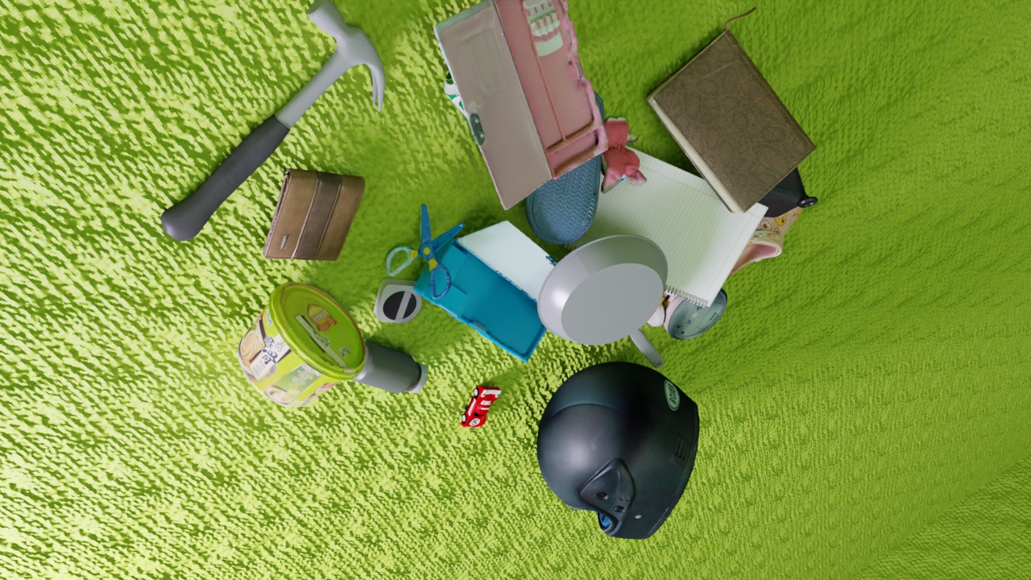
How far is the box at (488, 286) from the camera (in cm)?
106.0
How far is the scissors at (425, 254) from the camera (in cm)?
96.6
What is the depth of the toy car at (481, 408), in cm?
120.7
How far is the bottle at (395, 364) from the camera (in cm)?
105.3
